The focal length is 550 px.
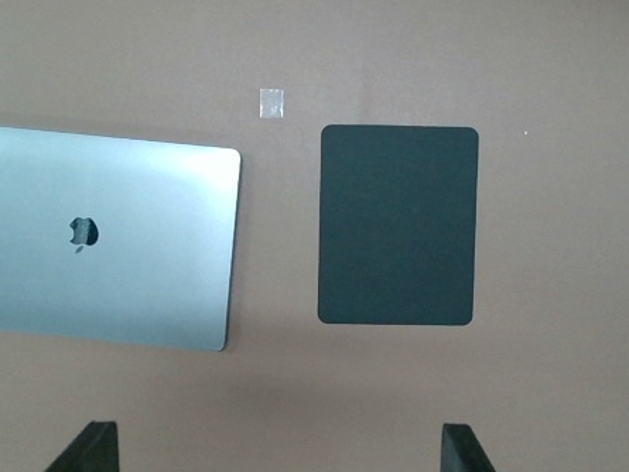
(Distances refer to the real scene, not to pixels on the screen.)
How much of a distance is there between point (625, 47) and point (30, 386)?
72.1 centimetres

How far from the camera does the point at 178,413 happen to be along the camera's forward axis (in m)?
0.587

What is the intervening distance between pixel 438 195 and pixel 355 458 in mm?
295

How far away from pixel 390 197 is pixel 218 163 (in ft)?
0.594

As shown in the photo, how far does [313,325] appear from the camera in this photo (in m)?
0.580

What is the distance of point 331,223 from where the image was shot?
57.3 cm

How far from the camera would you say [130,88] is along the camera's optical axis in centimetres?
56.4

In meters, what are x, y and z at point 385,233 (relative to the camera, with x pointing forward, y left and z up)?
(0.573, -0.074, 0.002)

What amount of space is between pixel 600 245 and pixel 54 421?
0.611 m

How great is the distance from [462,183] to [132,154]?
0.343 metres

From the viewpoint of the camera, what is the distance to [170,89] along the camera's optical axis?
1.851 ft

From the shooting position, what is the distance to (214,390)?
23.04 inches

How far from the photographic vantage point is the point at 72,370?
0.584m

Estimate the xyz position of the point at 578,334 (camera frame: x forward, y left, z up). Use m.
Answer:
(0.580, -0.281, -0.104)

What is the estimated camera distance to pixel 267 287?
0.578m

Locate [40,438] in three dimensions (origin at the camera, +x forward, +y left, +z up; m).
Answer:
(0.589, 0.296, -0.219)

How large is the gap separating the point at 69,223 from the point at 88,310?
0.092 metres

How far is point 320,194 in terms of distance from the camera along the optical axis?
57.1 cm
